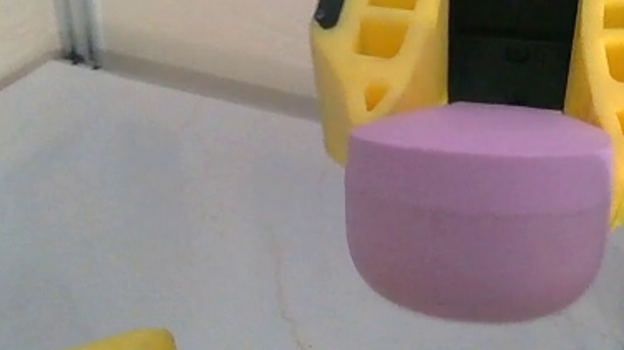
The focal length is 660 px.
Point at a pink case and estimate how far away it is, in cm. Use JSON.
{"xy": [473, 228], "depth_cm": 8.0}
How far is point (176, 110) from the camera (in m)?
0.73
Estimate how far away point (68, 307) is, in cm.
48.4
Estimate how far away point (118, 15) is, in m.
0.83
